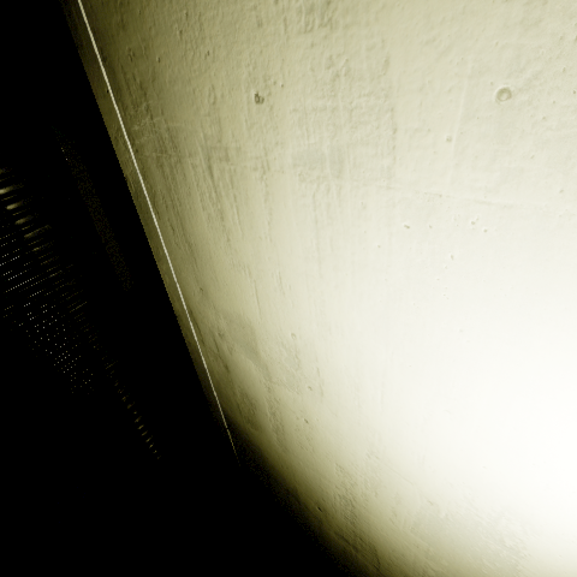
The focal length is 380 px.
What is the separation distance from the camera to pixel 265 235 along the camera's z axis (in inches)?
90.6

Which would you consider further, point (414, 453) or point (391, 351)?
point (414, 453)

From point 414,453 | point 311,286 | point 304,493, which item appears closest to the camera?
point 311,286

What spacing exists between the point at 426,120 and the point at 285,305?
145 cm

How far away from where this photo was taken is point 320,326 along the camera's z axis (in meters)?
2.41

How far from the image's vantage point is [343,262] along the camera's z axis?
2.00 m

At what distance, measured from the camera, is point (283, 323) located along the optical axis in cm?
268

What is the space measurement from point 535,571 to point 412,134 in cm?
249

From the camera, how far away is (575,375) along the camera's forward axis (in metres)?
1.52

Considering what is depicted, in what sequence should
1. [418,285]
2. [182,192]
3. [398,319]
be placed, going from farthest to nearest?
[182,192] > [398,319] > [418,285]

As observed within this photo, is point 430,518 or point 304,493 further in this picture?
point 304,493

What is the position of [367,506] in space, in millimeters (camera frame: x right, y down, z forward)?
(651, 1834, 3295)

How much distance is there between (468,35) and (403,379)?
159cm

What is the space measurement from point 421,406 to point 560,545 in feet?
2.96

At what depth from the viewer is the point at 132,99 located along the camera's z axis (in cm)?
247

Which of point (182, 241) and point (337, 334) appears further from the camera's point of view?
point (182, 241)

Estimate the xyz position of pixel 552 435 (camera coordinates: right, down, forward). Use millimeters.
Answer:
(1114, 626, 1731)

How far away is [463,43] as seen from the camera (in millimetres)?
1201

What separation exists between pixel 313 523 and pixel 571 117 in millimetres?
4661

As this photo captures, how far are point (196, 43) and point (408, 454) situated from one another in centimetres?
264

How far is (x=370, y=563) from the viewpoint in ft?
12.8

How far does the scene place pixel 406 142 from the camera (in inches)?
57.7

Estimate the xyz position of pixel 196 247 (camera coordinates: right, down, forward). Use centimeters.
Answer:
(-72, -32, 293)
